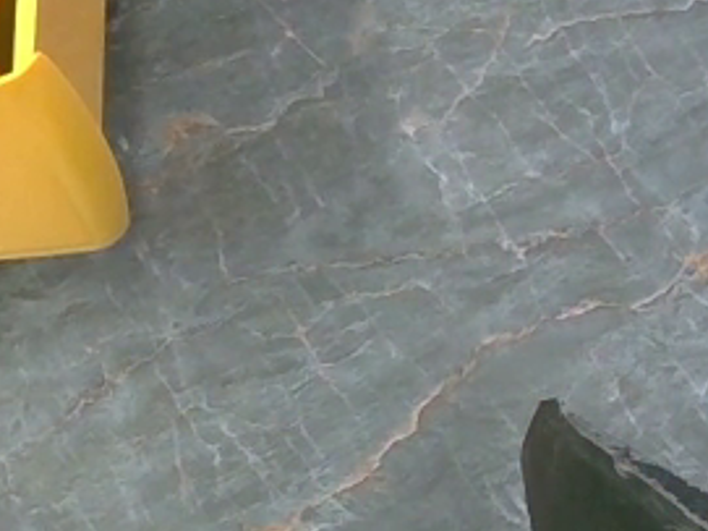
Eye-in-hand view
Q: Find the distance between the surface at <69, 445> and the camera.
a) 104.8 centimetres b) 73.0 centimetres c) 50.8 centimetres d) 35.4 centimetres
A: d
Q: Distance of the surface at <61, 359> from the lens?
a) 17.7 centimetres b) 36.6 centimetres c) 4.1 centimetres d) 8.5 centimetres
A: b
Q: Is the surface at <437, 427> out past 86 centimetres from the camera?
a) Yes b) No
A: b
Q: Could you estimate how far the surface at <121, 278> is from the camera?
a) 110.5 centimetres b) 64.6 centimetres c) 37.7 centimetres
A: c
